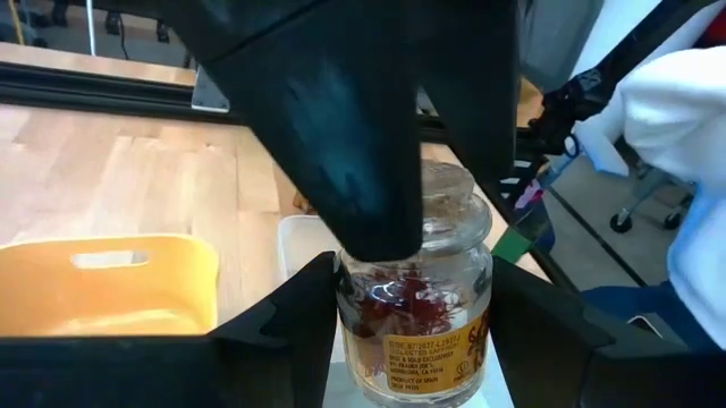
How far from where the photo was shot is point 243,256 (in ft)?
1.224

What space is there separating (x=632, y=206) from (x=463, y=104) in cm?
277.5

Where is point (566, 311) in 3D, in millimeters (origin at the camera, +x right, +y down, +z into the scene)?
(38, 20, 70)

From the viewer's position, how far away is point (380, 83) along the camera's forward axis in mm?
45

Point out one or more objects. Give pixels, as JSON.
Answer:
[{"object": "small glass jar", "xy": [419, 297]}]

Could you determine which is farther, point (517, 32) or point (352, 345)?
point (517, 32)

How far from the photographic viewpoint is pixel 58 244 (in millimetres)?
239

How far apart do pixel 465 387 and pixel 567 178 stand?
3.041m

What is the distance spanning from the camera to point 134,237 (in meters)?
0.256

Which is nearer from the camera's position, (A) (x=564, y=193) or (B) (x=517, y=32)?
(B) (x=517, y=32)

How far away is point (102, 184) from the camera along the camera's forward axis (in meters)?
0.394

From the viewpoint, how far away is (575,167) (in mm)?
2934

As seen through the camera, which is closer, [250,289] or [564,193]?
[250,289]

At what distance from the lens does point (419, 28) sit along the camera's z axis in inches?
4.76

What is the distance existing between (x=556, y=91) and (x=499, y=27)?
780mm

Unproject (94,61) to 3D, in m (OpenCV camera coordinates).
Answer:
(-0.429, -0.231, 0.573)

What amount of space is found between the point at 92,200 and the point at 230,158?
16.3 cm

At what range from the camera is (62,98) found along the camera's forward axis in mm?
465
